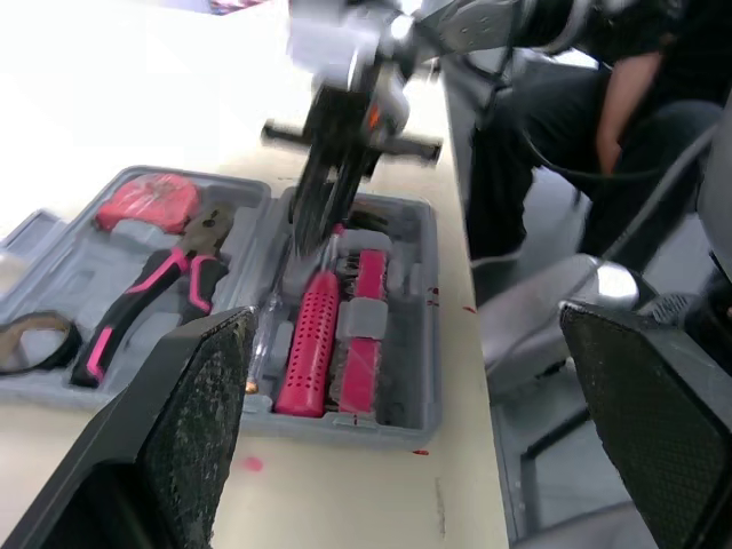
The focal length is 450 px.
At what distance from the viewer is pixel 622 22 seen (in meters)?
0.32

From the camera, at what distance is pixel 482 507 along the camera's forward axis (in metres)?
0.21

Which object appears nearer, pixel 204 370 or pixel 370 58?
pixel 204 370

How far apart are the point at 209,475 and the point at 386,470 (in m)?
0.16

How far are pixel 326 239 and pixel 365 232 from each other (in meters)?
0.04

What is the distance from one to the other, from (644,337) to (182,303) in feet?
0.82

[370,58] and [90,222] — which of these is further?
[90,222]

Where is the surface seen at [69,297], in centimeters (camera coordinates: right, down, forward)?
(-18.3, 1.3, 27.0)

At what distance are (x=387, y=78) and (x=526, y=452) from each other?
2.891 feet

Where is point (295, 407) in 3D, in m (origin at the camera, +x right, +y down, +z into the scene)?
(-0.037, 0.065, 0.220)

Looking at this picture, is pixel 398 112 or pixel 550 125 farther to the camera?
pixel 550 125

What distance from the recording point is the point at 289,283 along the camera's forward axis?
0.28m

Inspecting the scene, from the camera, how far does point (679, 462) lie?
0.07 metres

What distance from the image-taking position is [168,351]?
0.235 ft

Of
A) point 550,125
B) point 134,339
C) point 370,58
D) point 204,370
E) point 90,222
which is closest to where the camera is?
point 204,370

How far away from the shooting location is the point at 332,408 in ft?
0.74

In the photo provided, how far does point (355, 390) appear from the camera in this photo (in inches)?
8.97

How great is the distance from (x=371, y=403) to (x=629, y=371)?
0.527 ft

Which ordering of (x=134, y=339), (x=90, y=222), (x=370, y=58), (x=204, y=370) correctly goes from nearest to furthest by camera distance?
(x=204, y=370)
(x=370, y=58)
(x=134, y=339)
(x=90, y=222)

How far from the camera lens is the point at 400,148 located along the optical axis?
10.24 inches

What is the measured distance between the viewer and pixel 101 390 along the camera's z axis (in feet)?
0.74

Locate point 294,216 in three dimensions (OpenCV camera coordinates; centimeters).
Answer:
(-4.6, -3.6, 27.2)

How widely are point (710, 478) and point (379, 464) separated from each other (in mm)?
177
